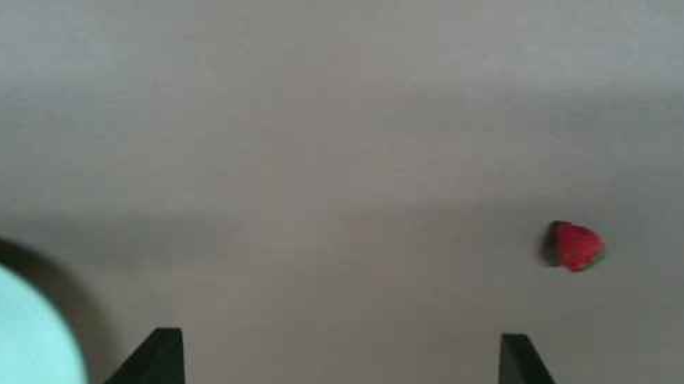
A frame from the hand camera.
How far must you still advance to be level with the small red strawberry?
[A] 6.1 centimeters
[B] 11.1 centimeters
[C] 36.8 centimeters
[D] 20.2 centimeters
[D] 20.2 centimeters
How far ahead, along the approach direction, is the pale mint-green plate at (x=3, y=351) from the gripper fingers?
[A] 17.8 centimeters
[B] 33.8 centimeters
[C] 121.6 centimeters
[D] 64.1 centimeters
[A] 17.8 centimeters
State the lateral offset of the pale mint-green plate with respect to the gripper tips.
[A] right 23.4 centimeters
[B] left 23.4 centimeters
[B] left 23.4 centimeters
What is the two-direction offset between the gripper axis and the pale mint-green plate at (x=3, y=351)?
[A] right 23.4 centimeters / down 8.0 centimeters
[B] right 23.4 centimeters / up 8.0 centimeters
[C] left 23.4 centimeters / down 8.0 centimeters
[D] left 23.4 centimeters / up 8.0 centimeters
[C] left 23.4 centimeters / down 8.0 centimeters
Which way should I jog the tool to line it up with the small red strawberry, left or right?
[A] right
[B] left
[A] right
